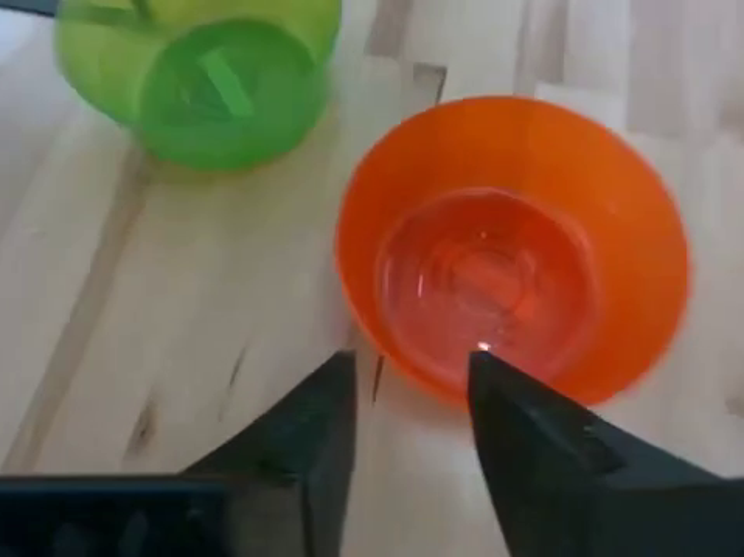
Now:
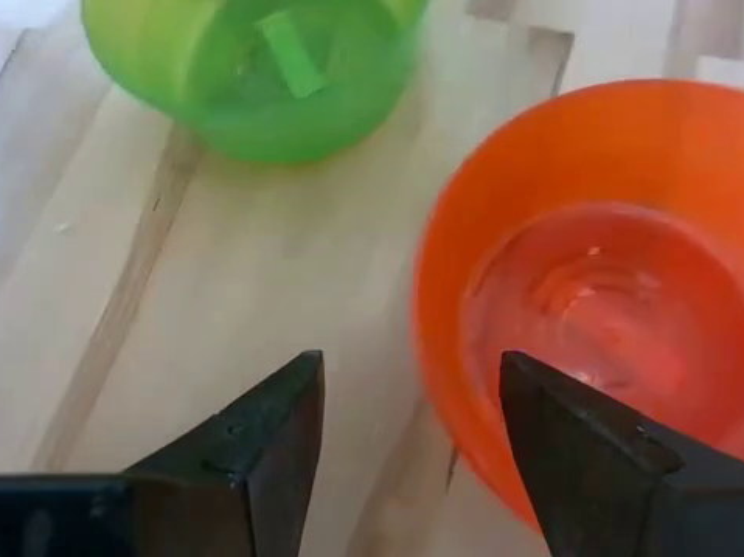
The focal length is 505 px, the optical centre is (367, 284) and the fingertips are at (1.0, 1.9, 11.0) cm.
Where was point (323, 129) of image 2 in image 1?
[258, 141]
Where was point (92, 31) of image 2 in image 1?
[63, 60]
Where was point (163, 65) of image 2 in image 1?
[121, 93]
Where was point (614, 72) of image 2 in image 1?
[477, 94]
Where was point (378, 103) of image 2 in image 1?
[299, 121]
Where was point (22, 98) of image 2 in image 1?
out of view
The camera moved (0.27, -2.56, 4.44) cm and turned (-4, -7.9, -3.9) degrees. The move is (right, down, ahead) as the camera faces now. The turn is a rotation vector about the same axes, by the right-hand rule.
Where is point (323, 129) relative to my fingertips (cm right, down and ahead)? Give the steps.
Same point in image 1: (258, 141)
Lens distortion: small
Corrected for the turn = (258, 141) rotated by (4, 7.9, 3.9) degrees = (339, 100)
Disparity in y = 100 - 129 = -29 px
Pixels from centre = 100 - 284 = -184 px
Depth = (focal length × move down - pixels from centre × move ahead) / disparity = (505 × (-2.56) - (-184) × 4.44) / (-29) = (-1292.8 - (-816.96)) / (-29) = -475.84 / (-29) = 16.4 cm
Right of the camera = (x - centre x) × depth / focal length = (323 - 367) × 16.4 / 505 = -1.4 cm
Down from the camera = (y - centre y) × depth / focal length = (129 - 284) × 16.4 / 505 = -5.0 cm
Offset = (right, down, depth) - fingertips = (-1.4, -5.0, 16.4) - (1.0, 1.9, 11.0) = (-2.4, -6.9, 5.4) cm
Would the fingertips close on that exact spot? no
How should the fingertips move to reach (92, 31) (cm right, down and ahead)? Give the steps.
Same point in image 1: (63, 60)
Lens distortion: small
Corrected for the turn = (63, 60) rotated by (4, 7.9, 3.9) degrees = (159, 16)
Disparity in x = 159 - 92 = 67 px
Pixels from centre = 159 - 367 = -208 px
Depth = (focal length × move right - pixels from centre × move ahead) / disparity = (505 × 0.27 - (-208) × 4.44) / 67 = (136.35 - (-923.52)) / 67 = 1059.87 / 67 = 15.8 cm
Right of the camera = (x - centre x) × depth / focal length = (92 - 367) × 15.8 / 505 = -8.6 cm
Down from the camera = (y - centre y) × depth / focal length = (31 - 284) × 15.8 / 505 = -7.9 cm
Offset = (right, down, depth) - fingertips = (-8.6, -7.9, 15.8) - (1.0, 1.9, 11.0) = (-9.6, -9.8, 4.8) cm
Would the fingertips close on that exact spot? no
